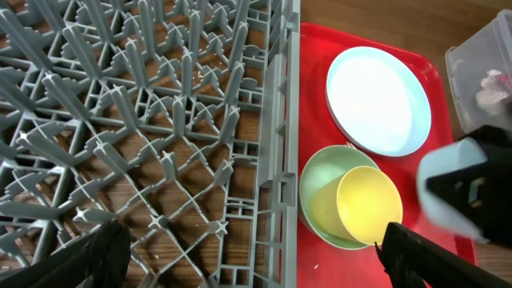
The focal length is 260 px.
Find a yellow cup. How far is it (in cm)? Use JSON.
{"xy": [356, 204], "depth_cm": 30.9}
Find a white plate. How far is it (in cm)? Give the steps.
Position in the image: (378, 101)
Edge pixels: (334, 59), (421, 146)
Size in pixels = √((421 - 334)² + (146 - 59)²) = 123 px
Actual size ≈ 18.2 cm
Distance = focal length × actual size / size in pixels = 260 × 18.2 / 123 = 38.5 cm
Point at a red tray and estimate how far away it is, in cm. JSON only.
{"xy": [331, 267], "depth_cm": 31.3}
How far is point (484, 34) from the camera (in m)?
0.427
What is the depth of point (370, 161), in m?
0.322
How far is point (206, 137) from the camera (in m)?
0.309
